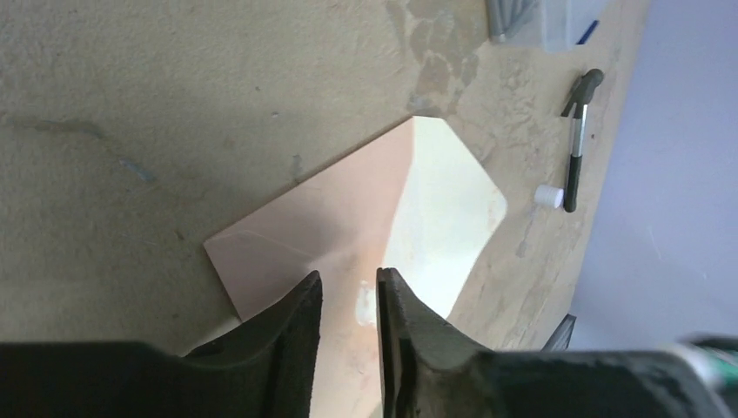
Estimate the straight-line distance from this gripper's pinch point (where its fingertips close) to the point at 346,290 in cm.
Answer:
3.3

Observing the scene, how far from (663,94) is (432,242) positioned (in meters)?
0.571

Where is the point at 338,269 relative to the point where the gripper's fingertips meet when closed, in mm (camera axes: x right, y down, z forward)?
(-9, 2, 21)

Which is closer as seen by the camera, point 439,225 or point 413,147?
point 413,147

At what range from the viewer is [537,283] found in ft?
1.523

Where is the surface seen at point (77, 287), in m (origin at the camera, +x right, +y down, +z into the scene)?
(-0.078, 0.020, 0.096)

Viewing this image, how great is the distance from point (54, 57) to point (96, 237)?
4.4cm

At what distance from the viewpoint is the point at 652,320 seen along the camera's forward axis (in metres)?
0.652

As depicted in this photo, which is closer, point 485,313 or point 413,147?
point 413,147

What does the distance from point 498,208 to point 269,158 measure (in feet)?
0.710

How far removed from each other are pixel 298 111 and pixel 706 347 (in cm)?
25.3

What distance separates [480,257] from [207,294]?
0.739 ft

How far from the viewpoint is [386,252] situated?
19.4cm

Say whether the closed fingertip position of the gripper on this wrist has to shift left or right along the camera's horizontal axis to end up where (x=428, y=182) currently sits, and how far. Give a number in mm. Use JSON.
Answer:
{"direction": "right", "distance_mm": 38}

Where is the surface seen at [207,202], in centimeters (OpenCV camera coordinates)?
(-5.3, -0.3, 11.7)

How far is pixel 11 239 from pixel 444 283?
8.55 inches

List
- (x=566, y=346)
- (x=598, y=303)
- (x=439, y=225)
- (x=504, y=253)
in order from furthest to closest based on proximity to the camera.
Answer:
(x=566, y=346) → (x=598, y=303) → (x=504, y=253) → (x=439, y=225)

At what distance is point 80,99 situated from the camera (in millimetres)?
87

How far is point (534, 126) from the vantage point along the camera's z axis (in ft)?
1.030

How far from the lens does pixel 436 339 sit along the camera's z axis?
3.16 inches

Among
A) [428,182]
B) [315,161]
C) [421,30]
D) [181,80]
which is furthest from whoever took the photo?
[428,182]

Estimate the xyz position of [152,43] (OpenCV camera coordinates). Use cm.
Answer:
(-5.7, -4.3, 9.5)

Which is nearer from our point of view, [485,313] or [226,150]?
[226,150]

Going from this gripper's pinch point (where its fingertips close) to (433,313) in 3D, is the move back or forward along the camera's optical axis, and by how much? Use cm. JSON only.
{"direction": "back", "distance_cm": 5.1}

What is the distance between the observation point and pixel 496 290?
1.161 feet

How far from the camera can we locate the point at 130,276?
105 millimetres

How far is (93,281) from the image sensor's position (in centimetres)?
9.9
